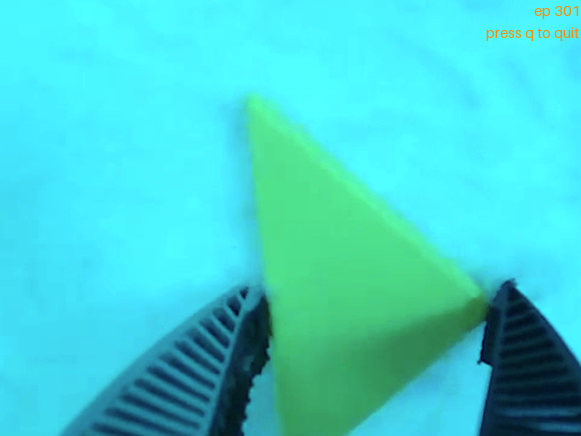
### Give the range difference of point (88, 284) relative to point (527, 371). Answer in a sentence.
The distance from the camera to point (88, 284) minus the distance to point (527, 371) comes out to 4.1 cm.

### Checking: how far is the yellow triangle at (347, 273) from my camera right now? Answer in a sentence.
The camera depth at the yellow triangle at (347, 273) is 11.4 cm.

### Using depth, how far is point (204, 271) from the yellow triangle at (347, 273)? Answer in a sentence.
The vector from point (204, 271) to the yellow triangle at (347, 273) has a length of 3.5 cm.

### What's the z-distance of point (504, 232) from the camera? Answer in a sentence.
The distance between the lens and point (504, 232) is 11.6 cm.

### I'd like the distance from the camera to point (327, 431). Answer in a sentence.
In camera coordinates, point (327, 431) has a depth of 13.0 cm.

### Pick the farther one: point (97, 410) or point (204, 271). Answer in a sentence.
Given point (97, 410) and point (204, 271), the farther one from the lens is point (204, 271).

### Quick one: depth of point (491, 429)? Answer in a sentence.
Looking through the camera, point (491, 429) is about 8.4 cm away.

